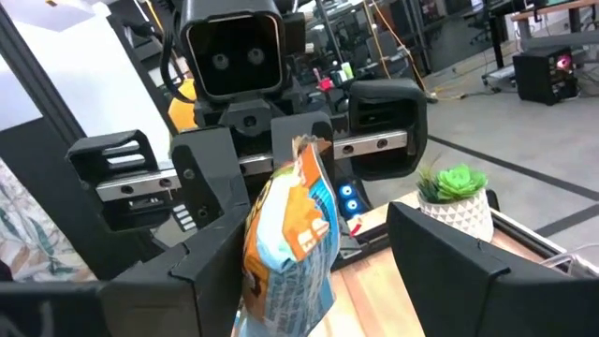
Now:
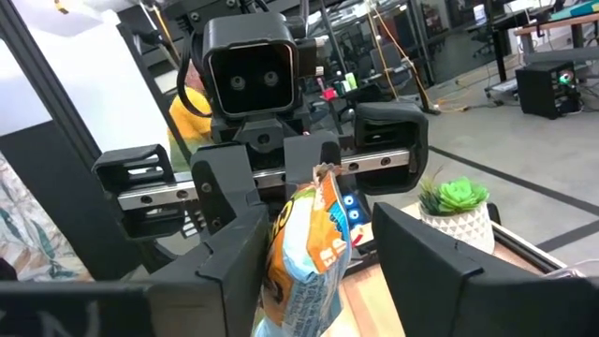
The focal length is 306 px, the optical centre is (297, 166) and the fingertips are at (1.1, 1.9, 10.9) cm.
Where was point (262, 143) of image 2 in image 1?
[248, 126]
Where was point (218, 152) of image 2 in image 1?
[200, 135]
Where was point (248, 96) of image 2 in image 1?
[232, 76]
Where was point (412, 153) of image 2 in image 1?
[410, 134]
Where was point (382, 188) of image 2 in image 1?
[379, 173]
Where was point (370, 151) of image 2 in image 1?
[365, 133]
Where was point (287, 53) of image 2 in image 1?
[272, 27]
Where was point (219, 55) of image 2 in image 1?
[198, 29]
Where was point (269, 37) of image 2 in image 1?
[251, 9]
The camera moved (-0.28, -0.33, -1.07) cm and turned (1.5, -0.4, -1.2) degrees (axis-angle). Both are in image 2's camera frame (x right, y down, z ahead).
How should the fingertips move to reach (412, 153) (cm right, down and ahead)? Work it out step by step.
In image 1: (410, 134)
Lens distortion: small
Corrected for the turn = (410, 134) rotated by (-1.5, 0.4, 1.2) degrees = (413, 144)
Shift in y = 144 − 153 = -9 px, too small to triangulate
Depth ≈ 17.8 cm
Right of the camera = (x − centre x) × depth / focal length = (412 − 297) × 17.8 / 306 = 6.7 cm
Down from the camera = (y − centre y) × depth / focal length = (153 − 166) × 17.8 / 306 = -0.8 cm
From the fingertips = (right, down, depth) − fingertips = (6.7, -0.8, 17.8) − (1.1, 1.9, 10.9) = (5.6, -2.7, 6.9) cm
Would the fingertips close on that exact spot? no
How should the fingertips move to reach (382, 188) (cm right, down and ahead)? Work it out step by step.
In image 1: (379, 173)
Lens distortion: small
Corrected for the turn = (379, 173) rotated by (-1.5, 0.4, 1.2) degrees = (381, 183)
Shift in y = 183 − 188 = -5 px, too small to triangulate
Depth ≈ 19.4 cm
Right of the camera = (x − centre x) × depth / focal length = (382 − 297) × 19.4 / 306 = 5.4 cm
Down from the camera = (y − centre y) × depth / focal length = (188 − 166) × 19.4 / 306 = 1.4 cm
From the fingertips = (right, down, depth) − fingertips = (5.4, 1.4, 19.4) − (1.1, 1.9, 10.9) = (4.3, -0.5, 8.5) cm
Would the fingertips close on that exact spot? no
